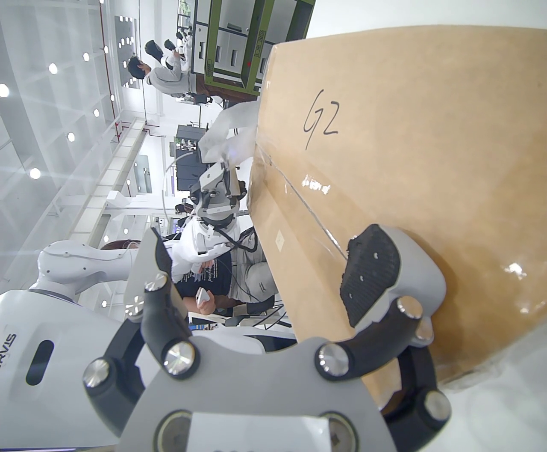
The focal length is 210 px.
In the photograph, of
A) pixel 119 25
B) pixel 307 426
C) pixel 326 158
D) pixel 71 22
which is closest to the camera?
pixel 307 426

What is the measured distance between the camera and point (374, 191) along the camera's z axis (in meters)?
0.11

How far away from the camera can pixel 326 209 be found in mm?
148

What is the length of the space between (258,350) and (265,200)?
427mm

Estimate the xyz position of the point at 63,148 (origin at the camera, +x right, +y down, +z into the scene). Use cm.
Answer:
(-437.7, -155.2, 409.1)

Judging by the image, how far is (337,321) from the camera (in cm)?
14.0

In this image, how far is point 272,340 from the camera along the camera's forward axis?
1.958 ft

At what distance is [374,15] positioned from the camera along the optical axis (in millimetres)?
278

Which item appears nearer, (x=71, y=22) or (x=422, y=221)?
(x=422, y=221)

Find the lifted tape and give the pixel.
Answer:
(226, 128)

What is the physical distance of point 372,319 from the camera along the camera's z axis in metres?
0.07

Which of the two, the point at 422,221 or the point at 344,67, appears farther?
the point at 344,67

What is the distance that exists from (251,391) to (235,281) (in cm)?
108.6

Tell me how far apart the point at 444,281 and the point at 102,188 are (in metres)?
6.67

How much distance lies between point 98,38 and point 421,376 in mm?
7782

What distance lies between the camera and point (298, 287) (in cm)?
18.9

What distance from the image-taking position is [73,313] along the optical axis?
0.38m

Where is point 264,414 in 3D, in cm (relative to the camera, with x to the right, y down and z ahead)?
(-0.1, 4.7, 4.8)
